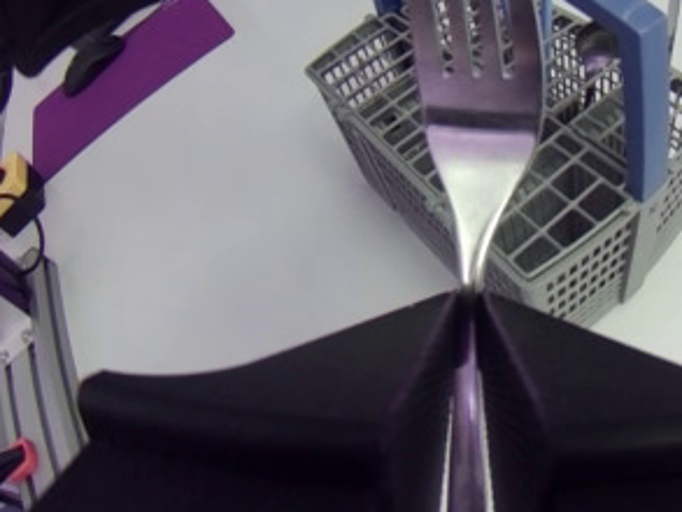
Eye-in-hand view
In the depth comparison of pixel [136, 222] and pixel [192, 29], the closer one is pixel [136, 222].
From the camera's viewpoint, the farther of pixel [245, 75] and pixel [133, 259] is pixel [245, 75].
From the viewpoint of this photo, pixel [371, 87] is 30.6 centimetres away.
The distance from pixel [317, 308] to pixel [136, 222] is 24.2 centimetres.
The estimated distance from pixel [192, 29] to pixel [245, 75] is 19.7 centimetres.
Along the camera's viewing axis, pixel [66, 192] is 60.2 centimetres out.
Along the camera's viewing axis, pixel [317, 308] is 38.5 centimetres out.
